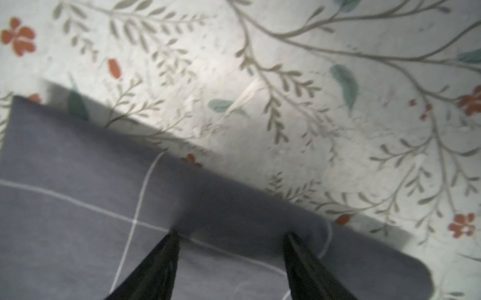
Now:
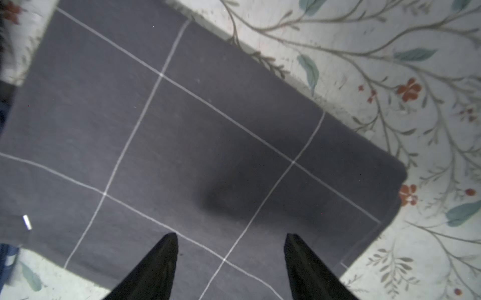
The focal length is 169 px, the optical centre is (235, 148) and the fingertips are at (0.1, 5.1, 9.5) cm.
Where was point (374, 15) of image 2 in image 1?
[435, 5]
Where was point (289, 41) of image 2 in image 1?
[320, 47]
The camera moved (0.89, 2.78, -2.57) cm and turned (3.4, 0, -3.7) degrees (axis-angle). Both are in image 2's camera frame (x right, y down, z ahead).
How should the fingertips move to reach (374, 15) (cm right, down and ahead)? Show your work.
Same point in image 1: (435, 5)
Lens distortion: small
With the camera's turn undone = (435, 5) rotated by (-3.4, 0, 3.7) degrees = (434, 34)
Parallax in x = 434 − 374 = 60 px
Pixels from centre = 434 − 235 = 199 px
Depth = (focal length × move right − pixels from centre × move ahead) ÷ parallax = (169 × 0.89 − 199 × (-2.57)) ÷ 60 = (150.41 − (-511.43)) ÷ 60 = 661.84 ÷ 60 = 11.0 cm
Right of the camera ≈ 9.2 cm
Down from the camera ≈ -8.1 cm
Offset = (right, down, depth) − fingertips = (9.2, -8.1, 11.0) − (0.1, 5.1, 9.5) = (9.1, -13.2, 1.5) cm
Is that point where the fingertips would close? no
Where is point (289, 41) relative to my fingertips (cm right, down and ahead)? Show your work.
Same point in image 1: (320, 47)
Lens distortion: small
With the camera's turn undone = (320, 47) rotated by (-3.4, 0, 3.7) degrees = (323, 66)
Parallax in x = 323 − 289 = 34 px
Pixels from centre = 323 − 235 = 88 px
Depth = (focal length × move right − pixels from centre × move ahead) ÷ parallax = (169 × 0.89 − 88 × (-2.57)) ÷ 34 = (150.41 − (-226.16)) ÷ 34 = 376.57 ÷ 34 = 11.1 cm
Right of the camera ≈ 3.6 cm
Down from the camera ≈ -6.6 cm
Offset = (right, down, depth) − fingertips = (3.6, -6.6, 11.1) − (0.1, 5.1, 9.5) = (3.5, -11.7, 1.6) cm
Is that point where the fingertips would close? no
